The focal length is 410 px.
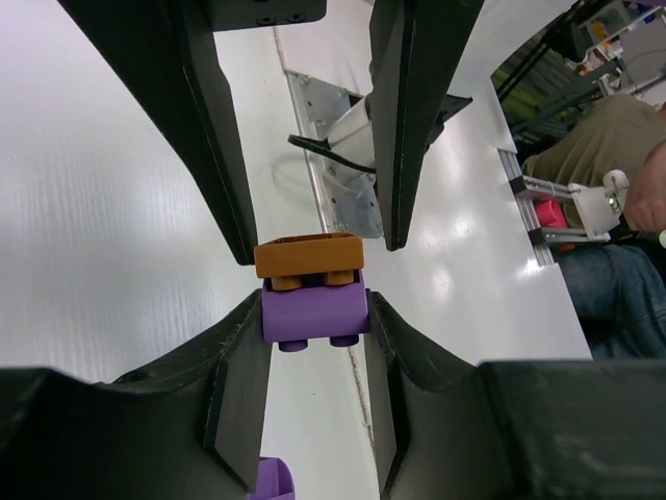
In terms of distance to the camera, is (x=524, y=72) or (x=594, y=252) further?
(x=524, y=72)

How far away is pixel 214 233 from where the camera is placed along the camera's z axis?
1.102 feet

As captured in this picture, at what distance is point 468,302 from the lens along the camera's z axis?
545 millimetres

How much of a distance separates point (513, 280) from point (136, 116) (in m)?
0.577

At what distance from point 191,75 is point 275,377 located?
10.94 inches

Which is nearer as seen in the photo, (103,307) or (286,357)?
(103,307)

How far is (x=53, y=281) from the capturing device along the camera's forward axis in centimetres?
25.1

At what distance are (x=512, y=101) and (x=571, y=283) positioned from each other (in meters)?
2.879

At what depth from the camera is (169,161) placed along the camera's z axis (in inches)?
13.01

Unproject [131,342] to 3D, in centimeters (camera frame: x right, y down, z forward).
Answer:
(-13.6, 6.1, 26.8)

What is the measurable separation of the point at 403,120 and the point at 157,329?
243mm

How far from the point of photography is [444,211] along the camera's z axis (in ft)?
1.914

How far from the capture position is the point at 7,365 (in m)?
0.224

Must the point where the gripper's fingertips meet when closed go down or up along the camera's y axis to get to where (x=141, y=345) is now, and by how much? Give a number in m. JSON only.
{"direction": "down", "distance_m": 0.045}

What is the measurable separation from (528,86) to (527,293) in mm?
3739

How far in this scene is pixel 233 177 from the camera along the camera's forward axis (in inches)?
4.55

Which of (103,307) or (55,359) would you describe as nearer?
(55,359)

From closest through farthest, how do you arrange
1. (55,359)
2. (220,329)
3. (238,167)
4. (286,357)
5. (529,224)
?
1. (220,329)
2. (238,167)
3. (55,359)
4. (286,357)
5. (529,224)

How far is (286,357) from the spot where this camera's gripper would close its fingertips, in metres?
0.208

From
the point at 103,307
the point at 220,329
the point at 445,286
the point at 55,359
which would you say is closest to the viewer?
the point at 220,329

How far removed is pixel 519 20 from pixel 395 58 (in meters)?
0.245

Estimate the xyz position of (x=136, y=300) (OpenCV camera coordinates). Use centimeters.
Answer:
(-13.8, 3.4, 27.9)

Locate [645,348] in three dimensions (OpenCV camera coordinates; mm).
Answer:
(684, 217, 894)

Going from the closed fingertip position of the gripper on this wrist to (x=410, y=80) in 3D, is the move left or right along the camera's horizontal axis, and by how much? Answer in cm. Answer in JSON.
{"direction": "right", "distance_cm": 2.4}

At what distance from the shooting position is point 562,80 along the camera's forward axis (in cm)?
442.7

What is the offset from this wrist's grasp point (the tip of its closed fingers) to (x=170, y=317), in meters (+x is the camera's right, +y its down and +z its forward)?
(-0.112, 0.029, 0.141)

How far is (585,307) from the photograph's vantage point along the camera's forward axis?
912 millimetres
